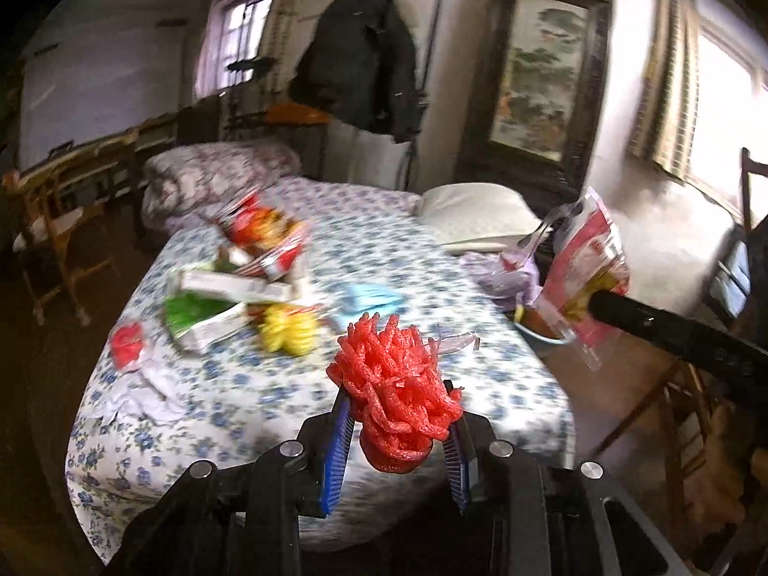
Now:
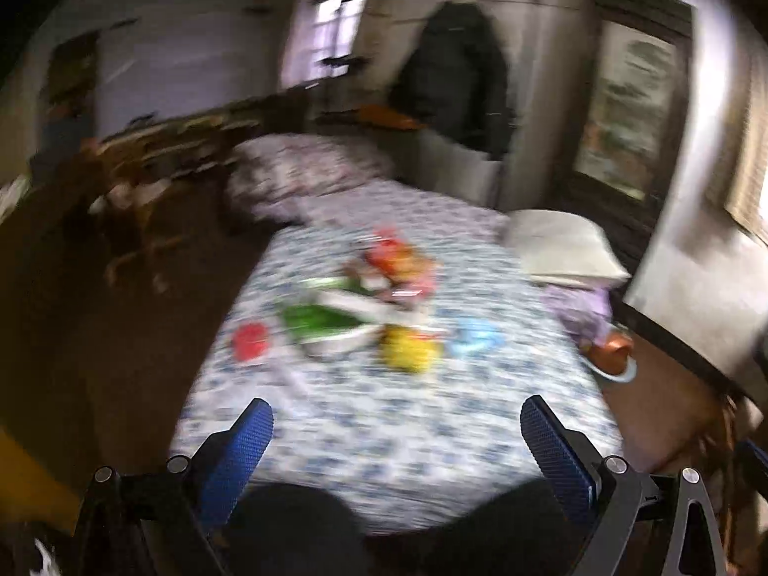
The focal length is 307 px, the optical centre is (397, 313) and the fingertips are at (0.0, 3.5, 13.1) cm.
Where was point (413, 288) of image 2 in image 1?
[276, 253]
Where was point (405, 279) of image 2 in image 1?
[271, 245]
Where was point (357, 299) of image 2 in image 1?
[220, 278]
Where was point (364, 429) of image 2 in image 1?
[239, 427]
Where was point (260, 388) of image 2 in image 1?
[128, 393]
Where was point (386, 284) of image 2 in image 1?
[251, 256]
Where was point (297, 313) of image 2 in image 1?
[174, 309]
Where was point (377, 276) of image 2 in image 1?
[242, 249]
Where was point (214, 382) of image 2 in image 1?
[97, 394]
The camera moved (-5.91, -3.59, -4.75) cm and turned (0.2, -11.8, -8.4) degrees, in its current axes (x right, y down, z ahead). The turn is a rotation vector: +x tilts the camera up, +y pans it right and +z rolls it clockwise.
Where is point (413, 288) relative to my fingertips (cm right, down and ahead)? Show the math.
Match in image 1: (276, 253)
Lens distortion: too large to triangulate
Estimated depth: about 30.7 cm
Right of the camera = (x - centre x) * depth / focal length = (413 - 397) * 30.7 / 307 = 1.6 cm
Down from the camera = (y - centre y) * depth / focal length = (288 - 313) * 30.7 / 307 = -2.5 cm
Offset = (right, down, depth) - fingertips = (1.6, -2.5, 30.7) - (0.0, 3.5, 13.1) = (1.6, -6.0, 17.6) cm
Is that point where the fingertips would close? no
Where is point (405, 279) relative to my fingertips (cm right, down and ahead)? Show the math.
Match in image 1: (271, 245)
Lens distortion: too large to triangulate
Estimated depth: about 31.2 cm
Right of the camera = (x - centre x) * depth / focal length = (405 - 397) * 31.2 / 307 = 0.8 cm
Down from the camera = (y - centre y) * depth / focal length = (279 - 313) * 31.2 / 307 = -3.5 cm
Offset = (right, down, depth) - fingertips = (0.8, -3.5, 31.2) - (0.0, 3.5, 13.1) = (0.8, -7.0, 18.1) cm
Is that point where the fingertips would close? no
